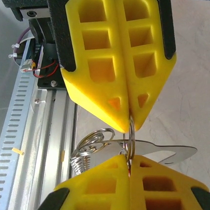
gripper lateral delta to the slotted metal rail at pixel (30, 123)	18.9 cm to the left.
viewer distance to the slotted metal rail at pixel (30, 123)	37.6 cm.
